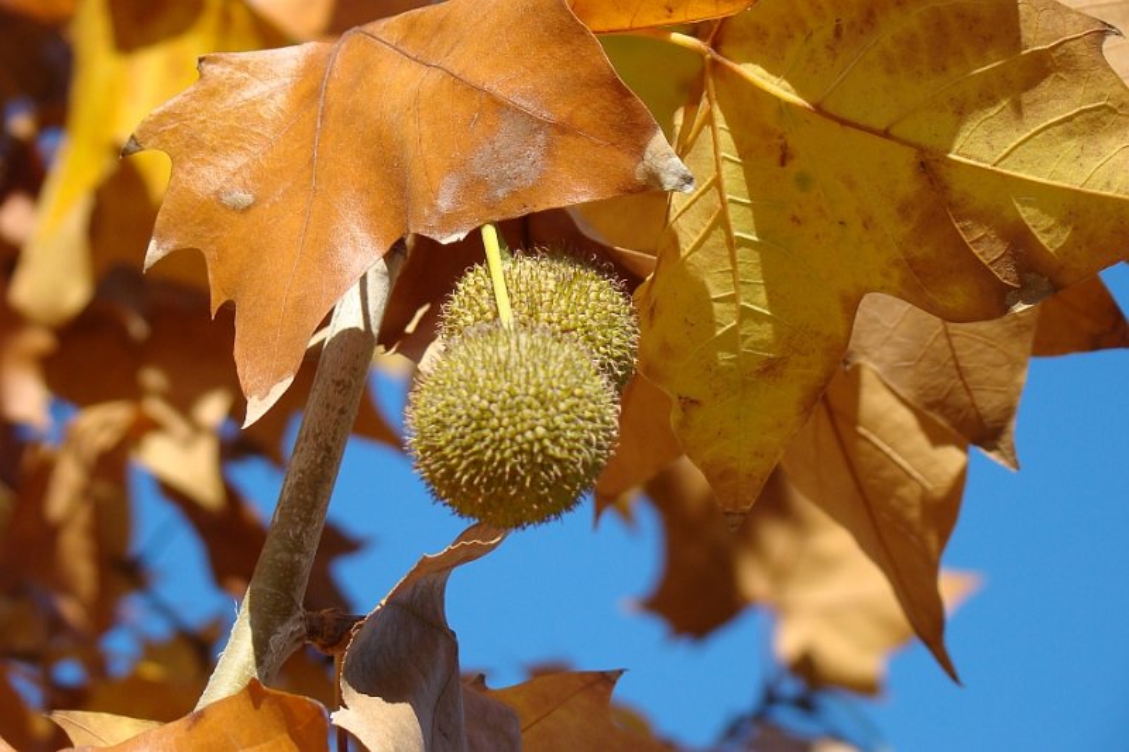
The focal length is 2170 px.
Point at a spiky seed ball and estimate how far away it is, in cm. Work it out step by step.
Position in the image: (512, 425)
Edges: (411, 450), (617, 399)
Size in pixels = sqrt((617 - 411)^2 + (450 - 399)^2) = 212 px
Physical size: about 2.9 cm
Distance = focal length * physical size / size in pixels = 2170 * 2.9 / 212 = 29.7 cm
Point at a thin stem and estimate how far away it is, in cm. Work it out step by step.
Position in the image: (306, 494)
Edges: (234, 693), (400, 244)
Size in pixels = sqrt((400 - 234)^2 + (693 - 244)^2) = 479 px
Physical size: about 6.6 cm
Distance = focal length * physical size / size in pixels = 2170 * 6.6 / 479 = 29.9 cm
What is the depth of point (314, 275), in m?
0.29
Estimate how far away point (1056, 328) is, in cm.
35.9
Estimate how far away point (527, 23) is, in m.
0.29
